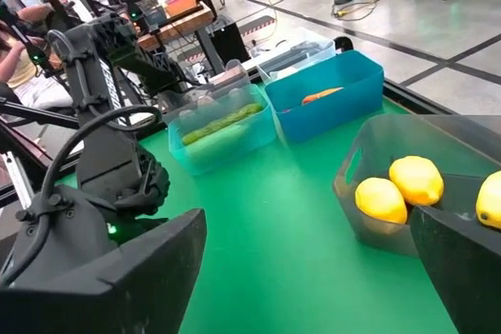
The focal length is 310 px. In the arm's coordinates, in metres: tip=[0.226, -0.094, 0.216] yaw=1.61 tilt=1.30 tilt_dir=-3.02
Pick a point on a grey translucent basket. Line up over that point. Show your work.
Grey translucent basket: pixel (475, 146)
Spot straight below the gripper: below the image
Error right in the image ≈ 0.177 m
Error up in the image ≈ 0.223 m
Image right, in the arm's axes = (cos(yaw), sin(yaw)) = (cos(1.61), sin(1.61)) = (-0.039, 0.999)
Image up, in the arm's axes = (-sin(yaw), cos(yaw)) = (-0.999, -0.039)
Move = error right × image right + error up × image up = 0.177 × (-0.039, 0.999) + 0.223 × (-0.999, -0.039) = (-0.230, 0.168) m
New position = tip + move = (0.226, -0.094) + (-0.230, 0.168) = (-0.004, 0.074) m
Length of the move = √((-0.230)² + 0.168²) = 0.285 m
Lined up before moving (within 0.02 m)? 0.285 ≥ 0.02, so no
